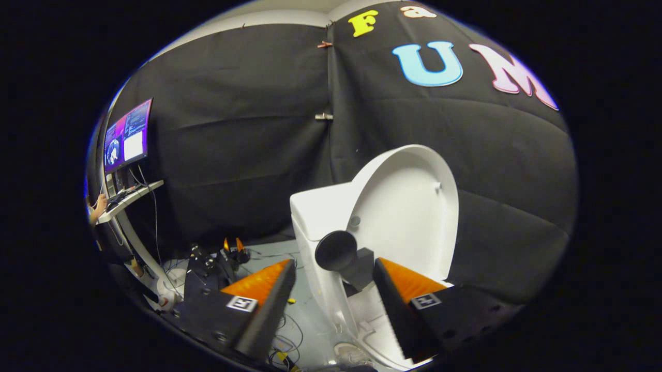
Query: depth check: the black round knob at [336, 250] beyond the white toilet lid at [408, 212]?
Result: no
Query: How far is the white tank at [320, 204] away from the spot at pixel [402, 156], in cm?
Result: 15.2 centimeters
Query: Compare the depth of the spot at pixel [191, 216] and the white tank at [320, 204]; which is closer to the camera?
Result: the white tank at [320, 204]
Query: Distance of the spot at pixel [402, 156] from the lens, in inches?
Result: 9.6 inches
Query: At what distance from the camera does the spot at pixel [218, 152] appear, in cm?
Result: 78.2 centimeters
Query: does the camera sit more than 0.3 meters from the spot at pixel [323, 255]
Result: no
